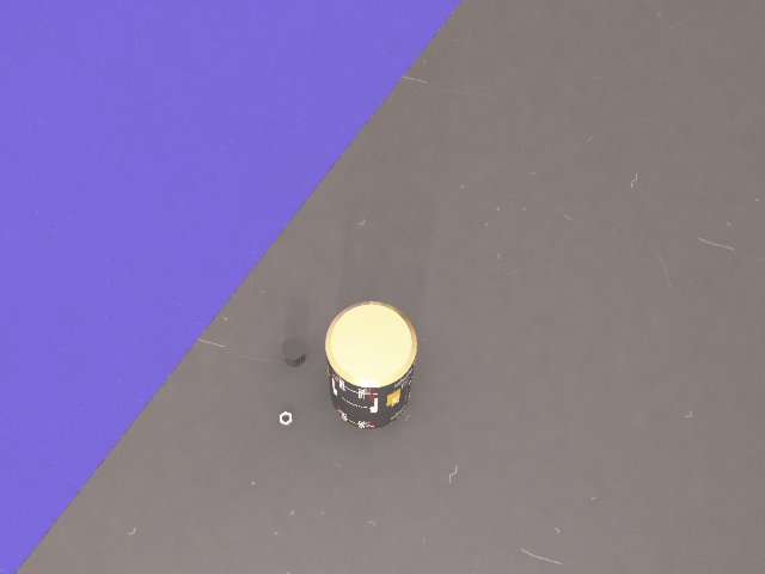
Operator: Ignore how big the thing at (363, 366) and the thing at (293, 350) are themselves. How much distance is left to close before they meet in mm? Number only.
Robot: 29
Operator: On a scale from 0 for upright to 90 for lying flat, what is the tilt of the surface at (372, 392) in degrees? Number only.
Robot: 1
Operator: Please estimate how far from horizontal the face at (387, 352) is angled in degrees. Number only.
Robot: 0
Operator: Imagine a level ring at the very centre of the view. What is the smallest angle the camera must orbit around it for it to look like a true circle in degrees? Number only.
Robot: 23
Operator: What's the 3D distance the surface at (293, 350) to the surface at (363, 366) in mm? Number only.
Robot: 128
